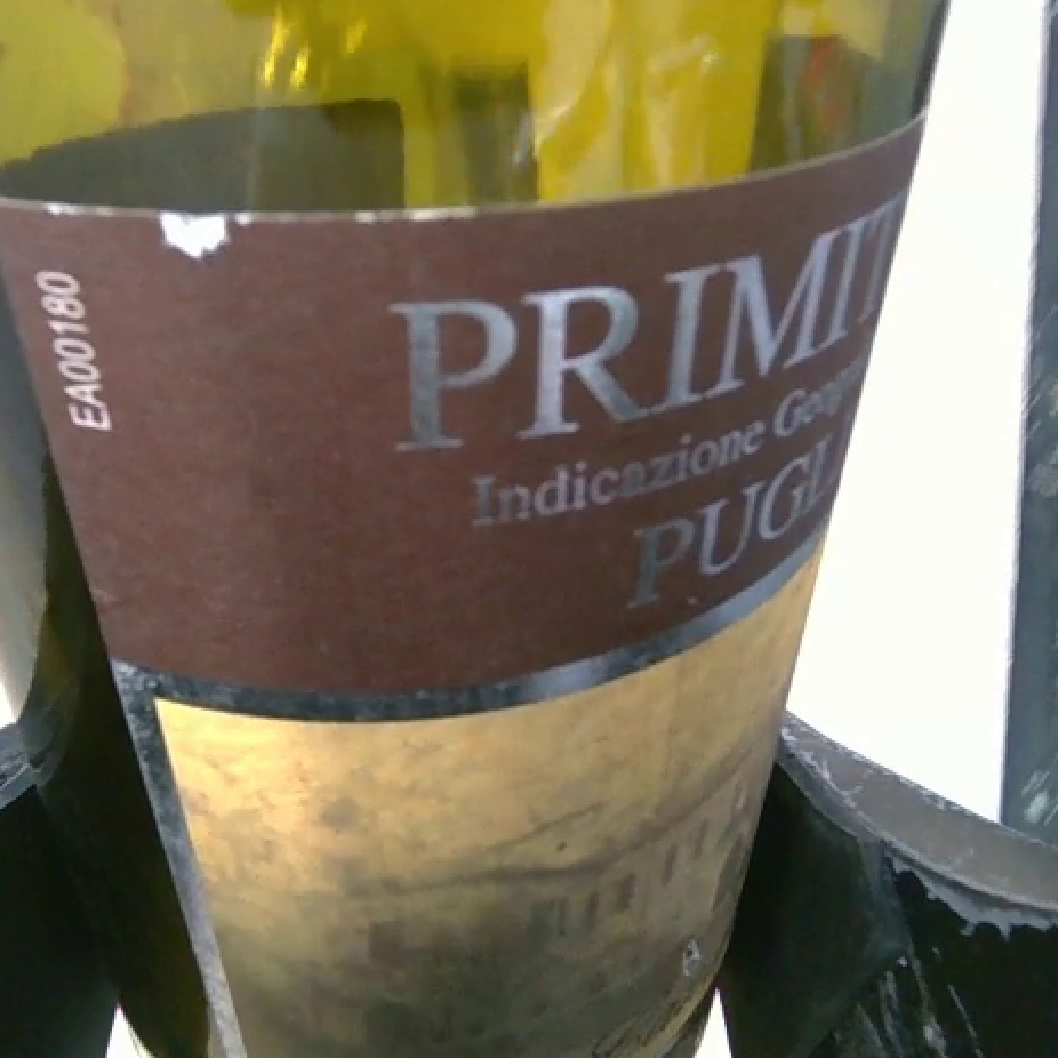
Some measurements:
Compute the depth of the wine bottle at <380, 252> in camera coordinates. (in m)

approx. 0.04 m

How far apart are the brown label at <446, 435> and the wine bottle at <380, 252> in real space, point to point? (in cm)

approx. 1 cm

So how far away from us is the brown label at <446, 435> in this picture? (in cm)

approx. 5 cm

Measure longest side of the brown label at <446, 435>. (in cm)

approx. 5 cm

